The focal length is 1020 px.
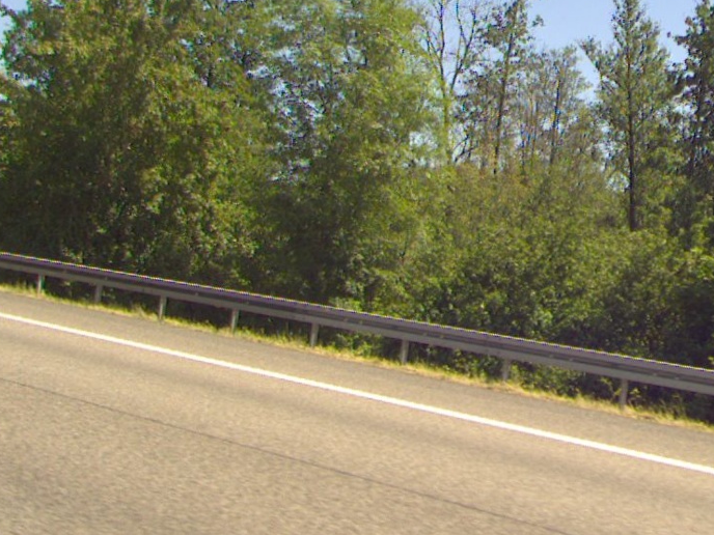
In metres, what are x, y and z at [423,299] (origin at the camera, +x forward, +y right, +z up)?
(20.79, 1.39, -0.63)

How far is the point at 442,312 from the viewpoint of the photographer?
2041 cm

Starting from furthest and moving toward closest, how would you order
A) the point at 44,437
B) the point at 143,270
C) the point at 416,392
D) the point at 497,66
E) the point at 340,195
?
the point at 497,66 → the point at 143,270 → the point at 340,195 → the point at 416,392 → the point at 44,437

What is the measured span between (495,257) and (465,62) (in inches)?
1445

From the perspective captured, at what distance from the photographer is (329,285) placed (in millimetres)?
23147

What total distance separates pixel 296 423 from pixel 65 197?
17.7 metres

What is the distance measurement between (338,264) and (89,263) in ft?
20.9

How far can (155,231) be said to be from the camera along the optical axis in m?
25.5

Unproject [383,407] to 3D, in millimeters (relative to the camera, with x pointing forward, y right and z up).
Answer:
(11400, 322, -1494)

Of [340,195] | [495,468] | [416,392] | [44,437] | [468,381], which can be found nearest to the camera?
[44,437]

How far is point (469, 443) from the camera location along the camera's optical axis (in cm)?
948

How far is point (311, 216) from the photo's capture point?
2270cm

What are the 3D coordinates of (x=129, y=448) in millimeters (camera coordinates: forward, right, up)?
(7715, -1573, -1242)

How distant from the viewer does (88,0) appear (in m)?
27.3

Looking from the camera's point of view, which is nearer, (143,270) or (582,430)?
(582,430)

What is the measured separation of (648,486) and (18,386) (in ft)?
18.7

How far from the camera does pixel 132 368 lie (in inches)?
492

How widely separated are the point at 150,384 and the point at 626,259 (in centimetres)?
909

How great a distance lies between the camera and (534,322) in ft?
60.2

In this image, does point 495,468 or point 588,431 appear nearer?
point 495,468

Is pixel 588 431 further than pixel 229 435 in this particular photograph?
Yes

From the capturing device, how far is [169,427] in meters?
8.67

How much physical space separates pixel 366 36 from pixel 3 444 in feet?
55.2
